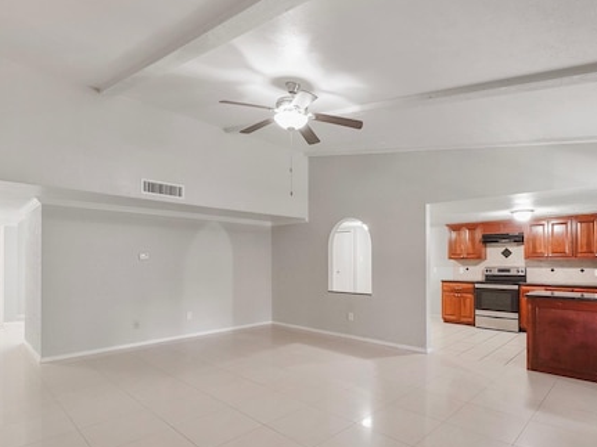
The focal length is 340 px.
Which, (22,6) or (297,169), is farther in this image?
(297,169)

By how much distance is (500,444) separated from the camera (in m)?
2.23

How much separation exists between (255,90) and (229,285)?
397 cm

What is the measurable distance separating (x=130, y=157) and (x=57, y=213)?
158 centimetres

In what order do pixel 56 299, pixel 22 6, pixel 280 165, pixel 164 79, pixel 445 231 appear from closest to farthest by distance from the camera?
pixel 22 6, pixel 164 79, pixel 56 299, pixel 280 165, pixel 445 231

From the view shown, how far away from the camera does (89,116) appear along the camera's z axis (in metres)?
4.10

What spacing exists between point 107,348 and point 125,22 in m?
4.40

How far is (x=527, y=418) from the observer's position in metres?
2.60

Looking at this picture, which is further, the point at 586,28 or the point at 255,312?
the point at 255,312

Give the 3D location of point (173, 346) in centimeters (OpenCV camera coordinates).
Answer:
(-193, 199, 544)

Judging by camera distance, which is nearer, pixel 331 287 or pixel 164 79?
pixel 164 79

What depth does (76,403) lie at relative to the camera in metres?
3.31

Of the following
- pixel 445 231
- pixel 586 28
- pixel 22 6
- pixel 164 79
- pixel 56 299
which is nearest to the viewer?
pixel 586 28

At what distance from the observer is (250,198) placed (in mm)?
5460

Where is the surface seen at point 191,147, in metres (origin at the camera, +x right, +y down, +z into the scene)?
(-1.38, -0.98, 4.87)

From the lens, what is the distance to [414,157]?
16.7 feet

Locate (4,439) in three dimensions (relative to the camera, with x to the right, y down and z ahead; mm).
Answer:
(-2219, 1672, 2684)

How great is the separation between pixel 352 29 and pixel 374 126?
193cm

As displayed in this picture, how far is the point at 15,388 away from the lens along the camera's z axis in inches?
150

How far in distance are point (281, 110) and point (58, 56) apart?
2039mm

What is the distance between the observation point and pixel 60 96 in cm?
394

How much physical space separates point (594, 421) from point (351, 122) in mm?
3371

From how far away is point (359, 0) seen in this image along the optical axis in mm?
2209
